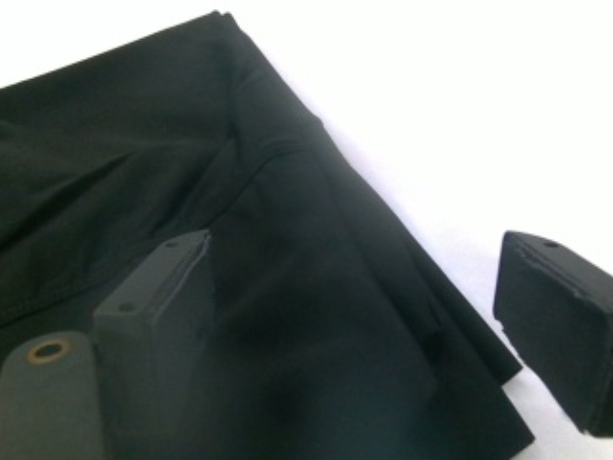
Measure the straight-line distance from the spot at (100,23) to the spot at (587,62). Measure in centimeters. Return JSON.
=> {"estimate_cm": 29.0}
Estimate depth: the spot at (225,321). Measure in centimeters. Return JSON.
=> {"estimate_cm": 13.9}
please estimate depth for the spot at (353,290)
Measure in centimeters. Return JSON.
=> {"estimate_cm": 13.1}
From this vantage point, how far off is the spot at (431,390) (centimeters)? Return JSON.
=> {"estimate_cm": 10.6}
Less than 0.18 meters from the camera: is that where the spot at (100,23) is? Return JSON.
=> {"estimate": false}
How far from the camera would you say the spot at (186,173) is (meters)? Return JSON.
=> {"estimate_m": 0.181}
